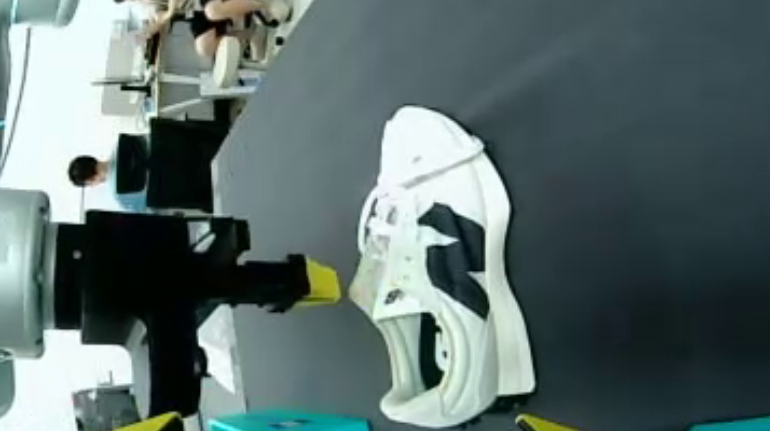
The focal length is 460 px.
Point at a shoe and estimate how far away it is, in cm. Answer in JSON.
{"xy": [432, 289], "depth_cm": 33.3}
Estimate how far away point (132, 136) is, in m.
1.951
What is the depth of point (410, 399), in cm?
33.8
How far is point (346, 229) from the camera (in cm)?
60.8
